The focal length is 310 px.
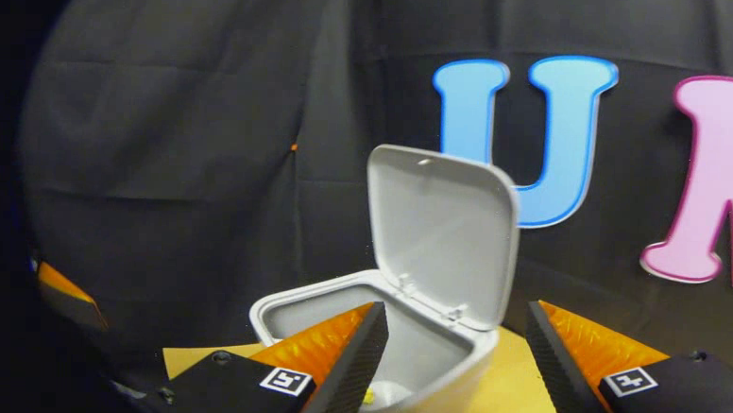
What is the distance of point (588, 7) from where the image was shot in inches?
9.67

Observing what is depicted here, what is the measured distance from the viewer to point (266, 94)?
665 mm

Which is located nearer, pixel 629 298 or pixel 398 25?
pixel 629 298

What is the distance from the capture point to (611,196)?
1.009 feet

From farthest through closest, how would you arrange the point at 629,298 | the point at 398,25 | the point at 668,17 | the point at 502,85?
the point at 398,25, the point at 502,85, the point at 629,298, the point at 668,17

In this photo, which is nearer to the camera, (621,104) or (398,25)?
(621,104)

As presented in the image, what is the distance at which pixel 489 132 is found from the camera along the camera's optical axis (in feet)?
1.561

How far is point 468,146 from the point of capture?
527mm

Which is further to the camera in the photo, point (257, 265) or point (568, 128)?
point (257, 265)

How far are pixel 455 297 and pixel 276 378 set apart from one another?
239 mm

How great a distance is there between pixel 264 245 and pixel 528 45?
2.772 ft

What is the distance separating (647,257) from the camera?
266 millimetres

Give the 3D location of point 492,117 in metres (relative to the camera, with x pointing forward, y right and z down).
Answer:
(0.465, 0.213, -0.175)

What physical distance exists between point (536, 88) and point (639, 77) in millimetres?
168

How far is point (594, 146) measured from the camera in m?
0.314

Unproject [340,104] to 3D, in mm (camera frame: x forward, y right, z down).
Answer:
(764, -81, -302)

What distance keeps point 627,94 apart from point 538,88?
5.71 inches

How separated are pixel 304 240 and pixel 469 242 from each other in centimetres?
59.0

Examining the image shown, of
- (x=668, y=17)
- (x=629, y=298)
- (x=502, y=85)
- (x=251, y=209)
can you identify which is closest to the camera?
(x=668, y=17)

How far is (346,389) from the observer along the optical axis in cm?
9.0

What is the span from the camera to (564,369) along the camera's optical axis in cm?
7.2

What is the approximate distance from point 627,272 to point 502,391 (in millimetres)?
344

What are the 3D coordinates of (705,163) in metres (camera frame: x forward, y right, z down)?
(0.170, 0.371, -0.045)
